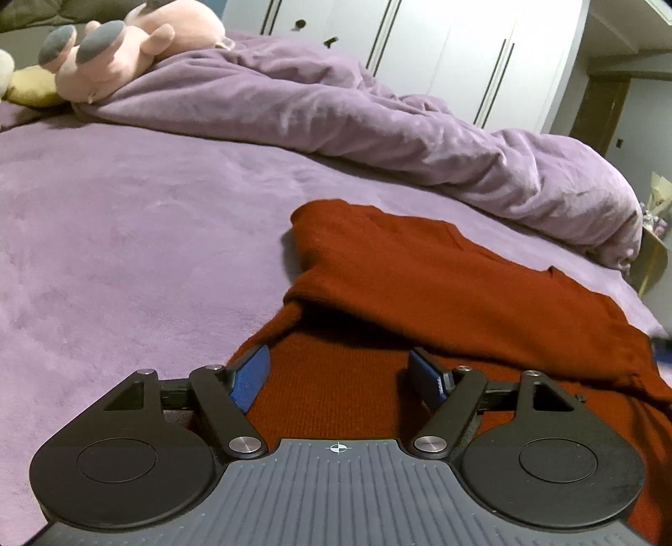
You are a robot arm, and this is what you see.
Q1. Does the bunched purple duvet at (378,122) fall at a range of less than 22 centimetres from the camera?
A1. No

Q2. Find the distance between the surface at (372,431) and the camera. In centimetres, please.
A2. 12.7 centimetres

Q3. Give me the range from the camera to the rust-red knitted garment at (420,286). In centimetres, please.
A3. 20.4 centimetres

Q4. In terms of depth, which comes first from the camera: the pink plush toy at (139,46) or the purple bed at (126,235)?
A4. The purple bed

